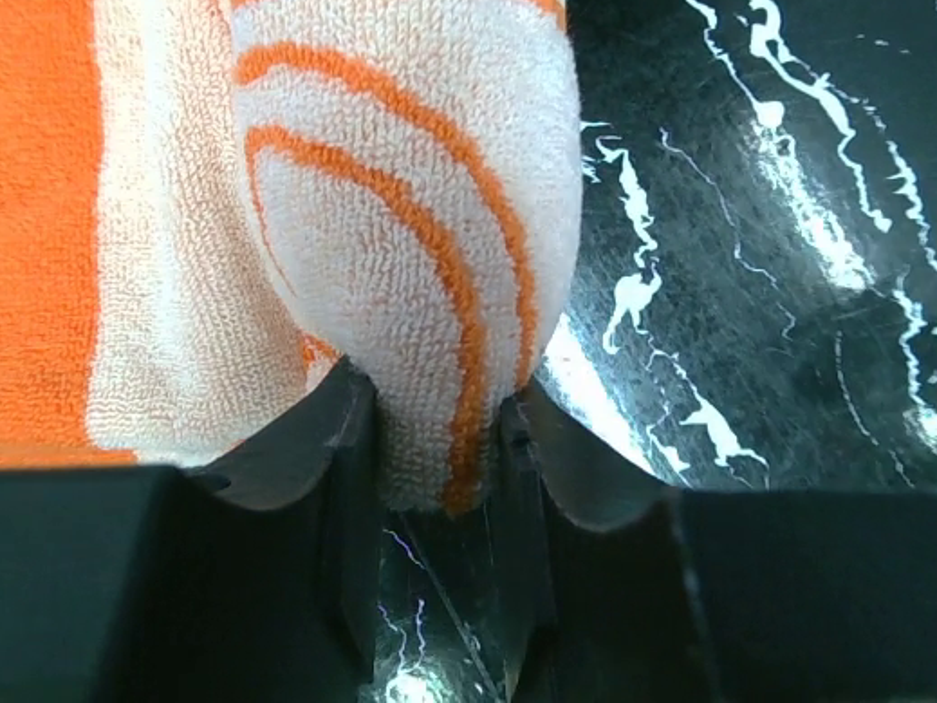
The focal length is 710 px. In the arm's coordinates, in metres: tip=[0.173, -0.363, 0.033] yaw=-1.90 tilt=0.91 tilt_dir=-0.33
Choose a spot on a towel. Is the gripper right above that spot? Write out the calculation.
Towel: pixel (177, 228)
Going straight down, the gripper lands at: (441, 367)
Error right in the picture: about -0.054 m
Error up in the picture: about 0.028 m
Picture right, in the arm's axes = (cos(yaw), sin(yaw)) = (cos(-1.90), sin(-1.90)) = (-0.323, -0.946)
Picture up, in the arm's axes = (-sin(yaw), cos(yaw)) = (0.946, -0.323)
Move = error right * picture right + error up * picture up = -0.054 * (-0.323, -0.946) + 0.028 * (0.946, -0.323) = (0.044, 0.042) m
New position = tip + move = (0.173, -0.363) + (0.044, 0.042) = (0.217, -0.321) m
Length of the move = sqrt(0.044^2 + 0.042^2) = 0.061 m
Lined up (within 0.02 m)? 0.061 >= 0.02, so no
